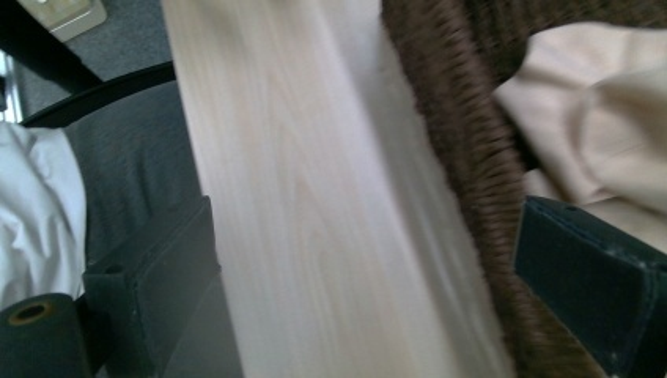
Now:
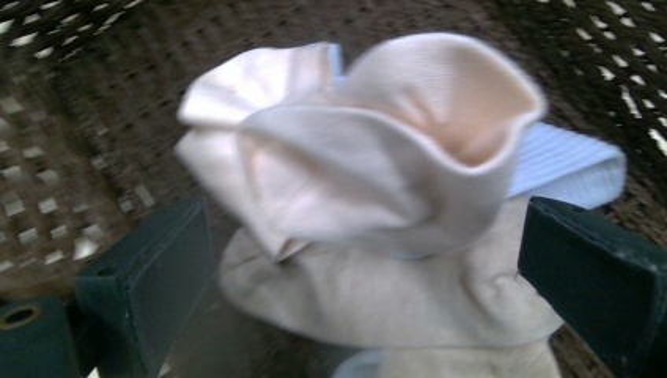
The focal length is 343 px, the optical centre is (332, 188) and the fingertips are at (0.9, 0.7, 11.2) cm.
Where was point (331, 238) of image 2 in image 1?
[652, 197]
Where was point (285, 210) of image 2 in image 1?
[606, 163]
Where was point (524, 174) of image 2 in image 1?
out of view
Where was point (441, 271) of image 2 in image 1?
out of view
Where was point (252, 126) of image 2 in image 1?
[614, 84]
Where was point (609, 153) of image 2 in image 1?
out of view
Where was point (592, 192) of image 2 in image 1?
out of view
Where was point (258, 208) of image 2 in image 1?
[577, 155]
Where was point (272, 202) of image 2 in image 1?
[595, 154]
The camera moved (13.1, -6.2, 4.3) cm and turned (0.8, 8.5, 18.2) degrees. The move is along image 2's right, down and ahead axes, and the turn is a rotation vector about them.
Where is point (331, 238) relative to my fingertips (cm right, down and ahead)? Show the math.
Same point in image 1: (652, 197)
Lens distortion: small
Without the rotation = (652, 197) rotated by (-0.8, -8.5, -18.2) degrees = (558, 119)
Shift in x = 558 - 331 = 227 px
Pixels from centre = 558 - 332 = 226 px
Depth = (focal length * move right - pixels from centre * move ahead) / shift = (343 * 13.1 - 226 * 4.3) / 227 = (4493.3 - 971.8) / 227 = 3521.5 / 227 = 15.5 cm
Right of the camera = (x - centre x) * depth / focal length = (331 - 332) * 15.5 / 343 = 0.0 cm
Down from the camera = (y - centre y) * depth / focal length = (238 - 188) * 15.5 / 343 = 2.3 cm
Offset = (right, down, depth) - fingertips = (0.0, 2.3, 15.5) - (0.9, 0.7, 11.2) = (-0.9, 1.6, 4.3) cm
Between the fingers? no
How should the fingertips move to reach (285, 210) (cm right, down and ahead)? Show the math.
Same point in image 1: (606, 163)
Lens distortion: small
Without the rotation = (606, 163) rotated by (-0.8, -8.5, -18.2) degrees = (513, 101)
Shift in x = 513 - 285 = 228 px
Pixels from centre = 513 - 332 = 181 px
Depth = (focal length * move right - pixels from centre * move ahead) / shift = (343 * 13.1 - 181 * 4.3) / 228 = (4493.3 - 778.3) / 228 = 3715 / 228 = 16.3 cm
Right of the camera = (x - centre x) * depth / focal length = (285 - 332) * 16.3 / 343 = -2.2 cm
Down from the camera = (y - centre y) * depth / focal length = (210 - 188) * 16.3 / 343 = 1.0 cm
Offset = (right, down, depth) - fingertips = (-2.2, 1.0, 16.3) - (0.9, 0.7, 11.2) = (-3.1, 0.3, 5.1) cm
Between the fingers? no
